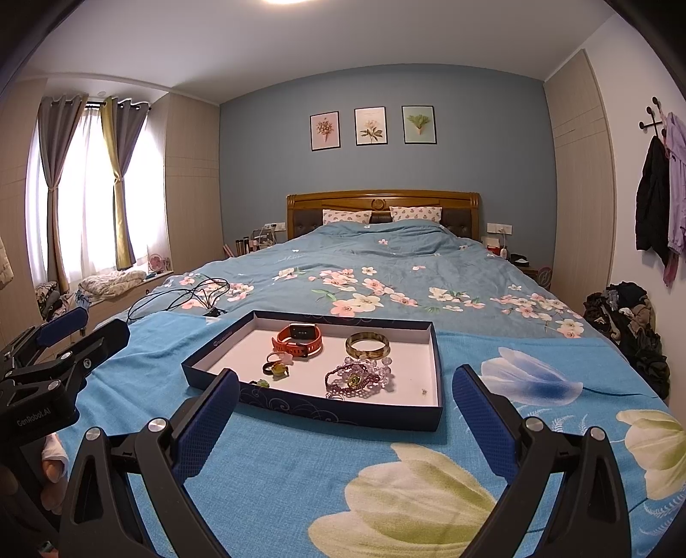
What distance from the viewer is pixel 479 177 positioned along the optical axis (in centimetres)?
196.8

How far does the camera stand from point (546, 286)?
200.6 cm

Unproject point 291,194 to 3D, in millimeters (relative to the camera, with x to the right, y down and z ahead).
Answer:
(-533, -1046, 2498)

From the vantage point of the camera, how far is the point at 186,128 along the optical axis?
1.98m

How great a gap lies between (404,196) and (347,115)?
99.4 cm

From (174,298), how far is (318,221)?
1727 mm

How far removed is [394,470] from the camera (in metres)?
0.18

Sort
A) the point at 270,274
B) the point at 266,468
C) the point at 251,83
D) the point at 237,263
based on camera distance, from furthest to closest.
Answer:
the point at 251,83, the point at 237,263, the point at 270,274, the point at 266,468

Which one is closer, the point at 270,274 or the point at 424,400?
the point at 424,400

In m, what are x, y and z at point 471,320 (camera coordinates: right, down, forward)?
(0.327, 0.059, 0.621)

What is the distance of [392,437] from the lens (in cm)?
21.6

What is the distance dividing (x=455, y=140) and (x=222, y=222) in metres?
2.67

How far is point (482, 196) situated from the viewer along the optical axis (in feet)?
6.62

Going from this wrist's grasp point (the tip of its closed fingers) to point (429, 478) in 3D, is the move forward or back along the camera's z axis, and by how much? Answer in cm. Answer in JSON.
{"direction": "forward", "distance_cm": 3.6}

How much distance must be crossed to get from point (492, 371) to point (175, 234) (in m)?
2.75

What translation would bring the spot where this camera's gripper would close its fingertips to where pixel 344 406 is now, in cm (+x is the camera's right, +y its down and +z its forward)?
(-0.1, 6.2, 9.7)

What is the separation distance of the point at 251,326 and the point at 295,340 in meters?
0.09

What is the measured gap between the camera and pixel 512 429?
0.198 ft

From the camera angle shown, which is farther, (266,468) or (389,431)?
(389,431)

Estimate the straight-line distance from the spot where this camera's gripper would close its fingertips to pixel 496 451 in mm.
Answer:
82

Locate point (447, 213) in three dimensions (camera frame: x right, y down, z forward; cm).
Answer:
(87.5, -70.5, 203.2)

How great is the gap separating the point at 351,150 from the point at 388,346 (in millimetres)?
2343

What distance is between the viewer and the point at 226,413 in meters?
0.09

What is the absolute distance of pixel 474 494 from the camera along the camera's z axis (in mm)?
140

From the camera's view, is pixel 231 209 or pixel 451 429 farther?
pixel 231 209

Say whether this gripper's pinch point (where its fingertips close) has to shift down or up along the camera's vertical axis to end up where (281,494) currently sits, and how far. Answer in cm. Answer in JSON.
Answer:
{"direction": "down", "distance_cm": 11.5}

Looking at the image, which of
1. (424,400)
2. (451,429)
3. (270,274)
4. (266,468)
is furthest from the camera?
(270,274)
